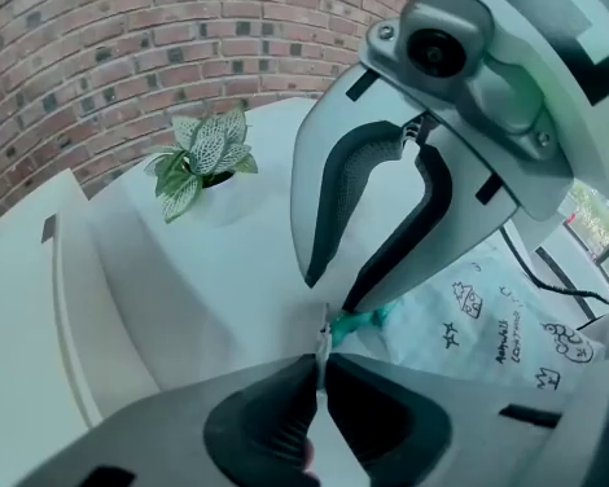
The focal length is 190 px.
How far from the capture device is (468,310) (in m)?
0.10

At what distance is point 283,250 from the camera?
0.521ft

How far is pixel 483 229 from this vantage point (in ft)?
0.25

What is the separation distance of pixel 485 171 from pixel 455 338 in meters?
0.10

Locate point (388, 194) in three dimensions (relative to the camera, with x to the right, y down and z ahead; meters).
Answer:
(0.101, -0.061, 0.225)

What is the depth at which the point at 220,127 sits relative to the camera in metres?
0.12

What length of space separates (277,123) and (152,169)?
12.91 inches

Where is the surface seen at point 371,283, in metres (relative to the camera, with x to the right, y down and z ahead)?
(0.039, 0.023, 0.108)

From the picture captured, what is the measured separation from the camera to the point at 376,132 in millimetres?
90

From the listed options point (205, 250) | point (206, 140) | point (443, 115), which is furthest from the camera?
point (205, 250)

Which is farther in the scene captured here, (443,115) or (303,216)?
(303,216)

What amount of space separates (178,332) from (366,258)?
0.15 meters

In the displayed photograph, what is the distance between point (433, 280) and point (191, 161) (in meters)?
0.19

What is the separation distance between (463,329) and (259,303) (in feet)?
0.45

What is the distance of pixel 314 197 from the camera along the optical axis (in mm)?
110

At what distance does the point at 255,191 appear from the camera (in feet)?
0.70

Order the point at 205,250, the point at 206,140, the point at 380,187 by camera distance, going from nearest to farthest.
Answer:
1. the point at 206,140
2. the point at 205,250
3. the point at 380,187

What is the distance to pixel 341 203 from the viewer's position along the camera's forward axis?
11.4 cm

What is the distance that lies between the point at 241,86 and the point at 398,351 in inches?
30.38

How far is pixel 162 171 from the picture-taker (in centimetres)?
11.3

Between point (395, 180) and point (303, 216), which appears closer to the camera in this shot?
point (303, 216)

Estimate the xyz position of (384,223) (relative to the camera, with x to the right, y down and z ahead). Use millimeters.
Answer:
(80, -21, 188)

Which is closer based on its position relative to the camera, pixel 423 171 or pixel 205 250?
pixel 423 171
